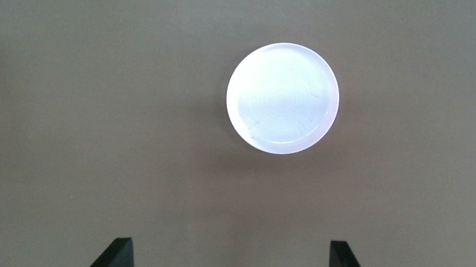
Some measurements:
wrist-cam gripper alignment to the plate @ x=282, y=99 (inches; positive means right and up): 2.3, 2.3
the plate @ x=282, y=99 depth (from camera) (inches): 22.3
